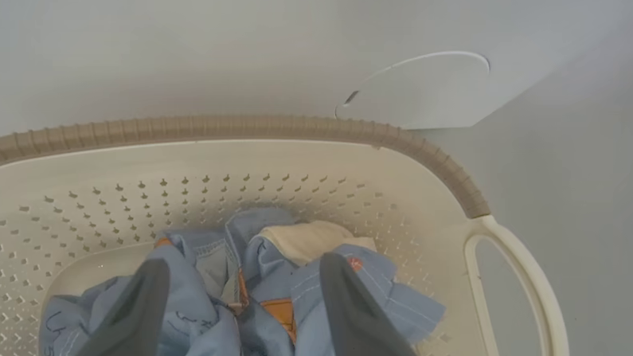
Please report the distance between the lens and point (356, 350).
76 mm
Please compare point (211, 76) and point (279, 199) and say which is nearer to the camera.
point (211, 76)
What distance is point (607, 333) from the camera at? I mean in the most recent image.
397 mm
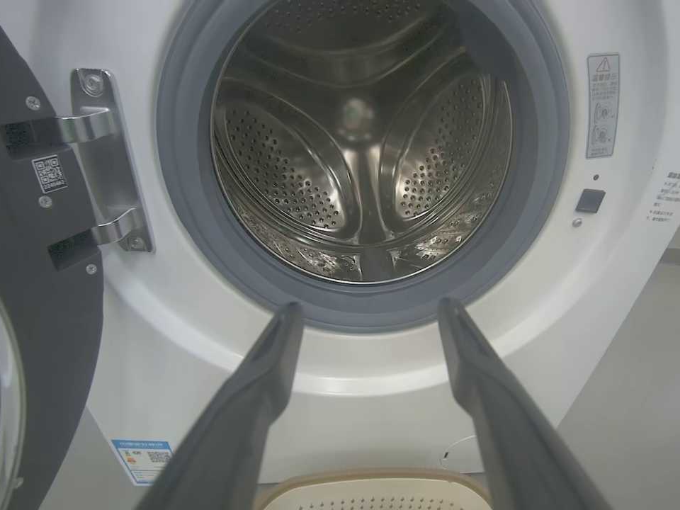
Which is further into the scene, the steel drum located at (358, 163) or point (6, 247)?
the steel drum located at (358, 163)
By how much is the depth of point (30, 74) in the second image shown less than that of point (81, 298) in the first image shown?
37 mm
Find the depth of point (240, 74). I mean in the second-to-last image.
240 mm
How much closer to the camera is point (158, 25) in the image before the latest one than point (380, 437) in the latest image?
252 mm
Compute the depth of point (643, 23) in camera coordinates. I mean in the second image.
228 mm
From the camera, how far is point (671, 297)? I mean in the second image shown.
1002 mm
